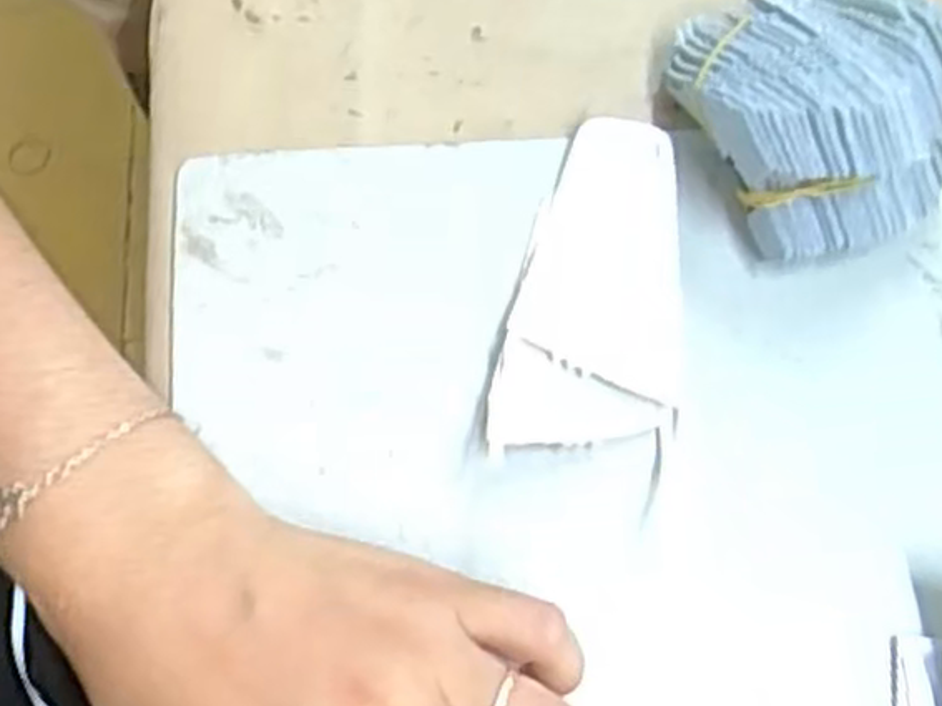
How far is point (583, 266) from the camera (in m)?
0.341
